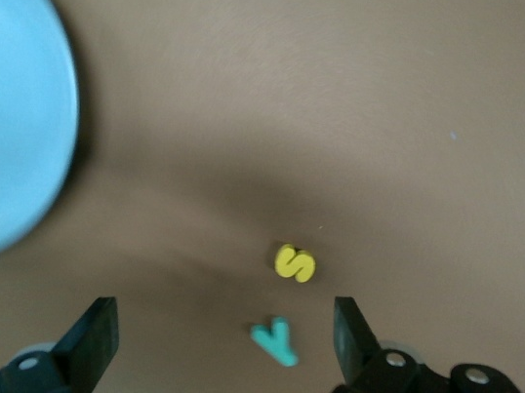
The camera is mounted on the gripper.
Sideways adjustment for the blue plate @ (3, 54)?
left by 0.140 m

how far do the fingers have to go forward to get to the blue plate @ (3, 54)
0.074 m

To get the blue plate @ (3, 54) straight ahead of the gripper, up or down in its camera view?
up

